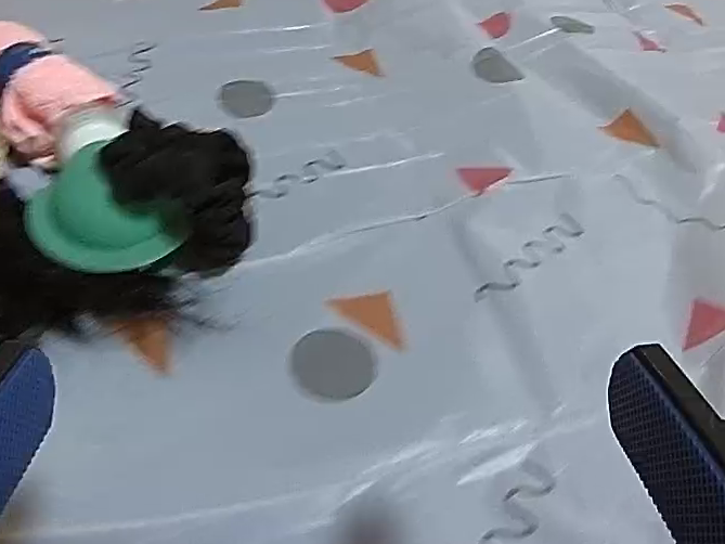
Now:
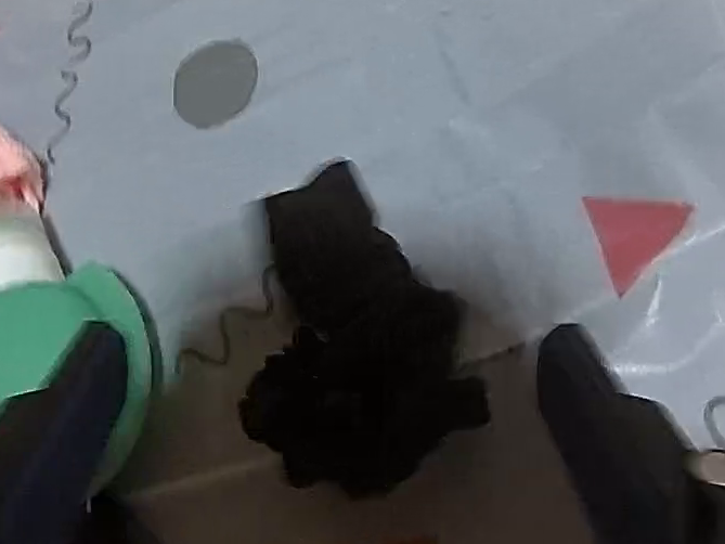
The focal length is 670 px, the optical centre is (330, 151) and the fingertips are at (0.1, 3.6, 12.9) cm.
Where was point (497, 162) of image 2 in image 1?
[412, 150]
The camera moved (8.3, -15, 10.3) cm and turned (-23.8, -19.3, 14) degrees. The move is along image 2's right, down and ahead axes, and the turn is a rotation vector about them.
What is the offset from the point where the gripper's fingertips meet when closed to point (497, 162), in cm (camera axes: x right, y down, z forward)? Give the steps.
In image 1: (412, 150)
Lens distortion: small
Corrected for the turn = (412, 150) rotated by (23.8, 19.3, -14) degrees = (642, -221)
Parallax in y = -221 - 162 = -383 px
Pixels from centre = -221 - 151 = -372 px
Depth = (focal length × move down - pixels from centre × move ahead) / parallax = (670 × (-15) - (-372) × 10.3) / (-383) = (-10050 - (-3831.6)) / (-383) = -6218.4 / (-383) = 16.2 cm
Right of the camera = (x - centre x) × depth / focal length = (497 - 330) × 16.2 / 670 = 4.0 cm
Down from the camera = (y - centre y) × depth / focal length = (162 - 151) × 16.2 / 670 = 0.3 cm
From the fingertips = (right, down, depth) - fingertips = (4.0, 0.3, 16.2) - (0.1, 3.6, 12.9) = (3.9, -3.3, 3.3) cm
If I closed now, would that point be between the fingertips? no
